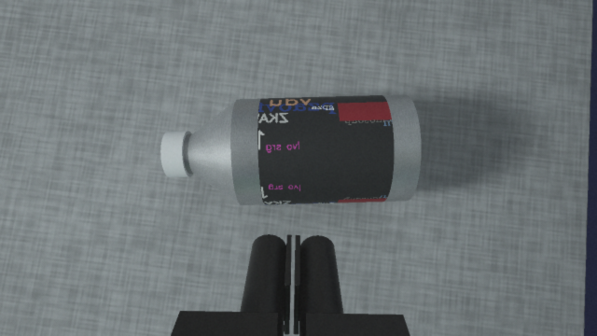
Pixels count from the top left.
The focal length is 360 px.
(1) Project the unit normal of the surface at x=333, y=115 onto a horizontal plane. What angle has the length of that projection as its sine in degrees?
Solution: 26
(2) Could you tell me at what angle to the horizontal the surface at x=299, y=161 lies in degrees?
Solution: 20
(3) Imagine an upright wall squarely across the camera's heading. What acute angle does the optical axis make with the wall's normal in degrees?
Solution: 83
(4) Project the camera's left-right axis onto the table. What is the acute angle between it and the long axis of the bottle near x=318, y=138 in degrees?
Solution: 2
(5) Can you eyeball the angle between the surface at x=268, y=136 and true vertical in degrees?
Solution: 86
